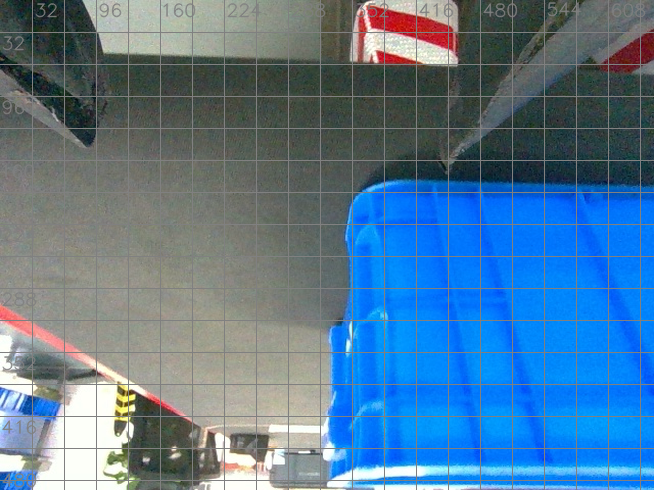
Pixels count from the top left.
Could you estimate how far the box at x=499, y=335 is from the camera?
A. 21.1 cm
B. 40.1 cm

A.

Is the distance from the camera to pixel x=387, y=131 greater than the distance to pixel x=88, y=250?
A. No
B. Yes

A.

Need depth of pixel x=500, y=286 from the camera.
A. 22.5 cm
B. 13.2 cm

A.

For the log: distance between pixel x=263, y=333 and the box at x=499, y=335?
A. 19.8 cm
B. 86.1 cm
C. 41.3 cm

C.

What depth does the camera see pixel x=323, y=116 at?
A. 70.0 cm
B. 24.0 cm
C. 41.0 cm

B.

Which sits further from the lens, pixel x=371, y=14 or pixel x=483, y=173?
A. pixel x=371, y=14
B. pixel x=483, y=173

A.

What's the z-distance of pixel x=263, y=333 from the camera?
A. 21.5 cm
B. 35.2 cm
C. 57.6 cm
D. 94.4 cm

C.

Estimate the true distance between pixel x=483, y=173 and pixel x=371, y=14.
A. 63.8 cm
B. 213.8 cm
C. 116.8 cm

A.

